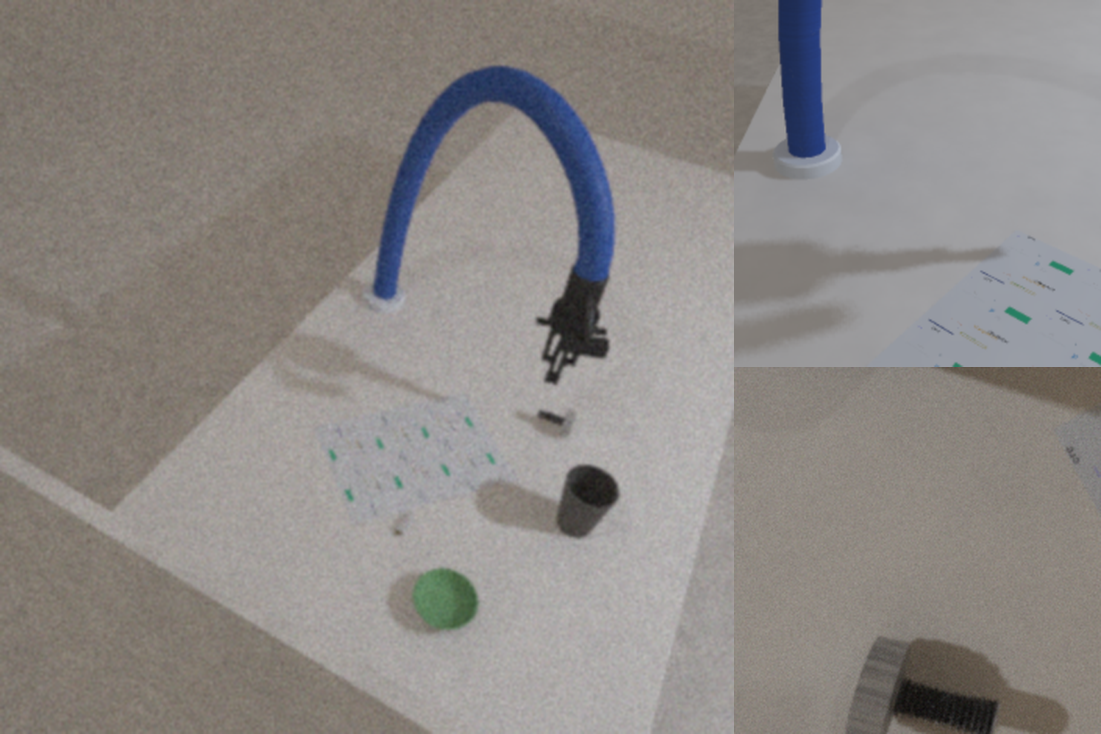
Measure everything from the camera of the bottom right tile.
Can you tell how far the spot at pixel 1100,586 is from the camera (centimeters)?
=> 25.8 cm
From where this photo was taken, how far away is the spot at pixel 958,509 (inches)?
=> 10.4 in
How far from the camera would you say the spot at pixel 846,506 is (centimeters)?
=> 27.3 cm
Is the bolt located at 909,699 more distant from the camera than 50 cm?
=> no
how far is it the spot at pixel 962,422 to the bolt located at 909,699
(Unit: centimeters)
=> 13.5 cm
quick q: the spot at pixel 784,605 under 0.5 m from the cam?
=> yes
